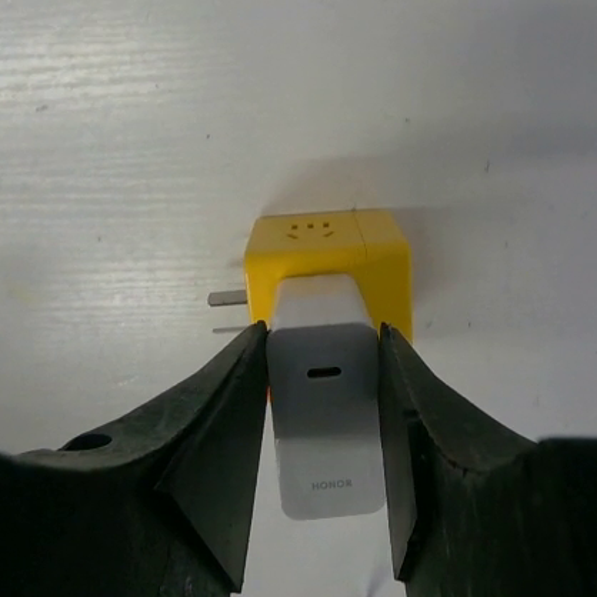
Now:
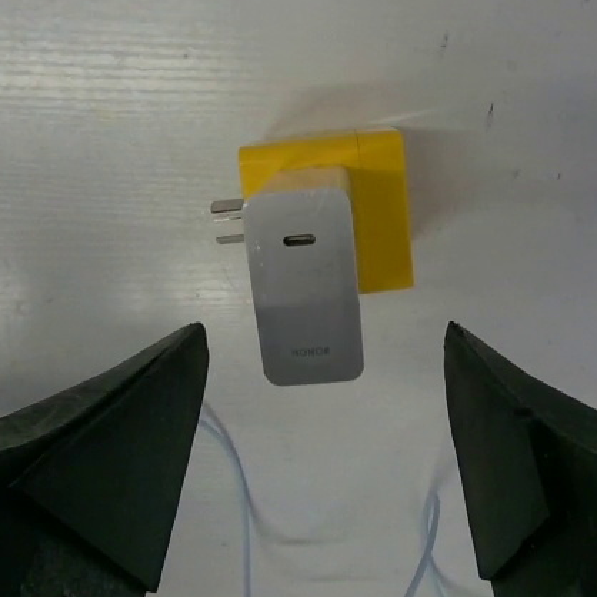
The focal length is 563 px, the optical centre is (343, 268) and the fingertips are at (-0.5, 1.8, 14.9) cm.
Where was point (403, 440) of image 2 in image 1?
[341, 553]
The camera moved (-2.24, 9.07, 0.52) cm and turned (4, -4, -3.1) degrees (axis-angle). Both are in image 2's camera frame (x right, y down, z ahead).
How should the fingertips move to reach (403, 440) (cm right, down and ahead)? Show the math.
Match in image 1: (341, 553)
Lens distortion: small
Without the rotation = (341, 553) rotated by (-4, 4, 3.1) degrees = (364, 605)
Shift in y = 605 - 440 = 165 px
Pixels from centre = 605 - 268 = 337 px
Depth = (focal length · move down - pixels from centre · move ahead) / shift = (563 · 9.07 - 337 · 0.52) / 165 = (5106.41 - 175.24) / 165 = 4931.17 / 165 = 29.9 cm
Right of the camera = (x - centre x) · depth / focal length = (403 - 343) · 29.9 / 563 = 3.2 cm
Down from the camera = (y - centre y) · depth / focal length = (440 - 268) · 29.9 / 563 = 9.1 cm
From the fingertips = (right, down, depth) - fingertips = (3.2, 9.1, 29.9) - (-0.5, 1.8, 14.9) = (3.7, 7.3, 15.0) cm
Between the fingers? no
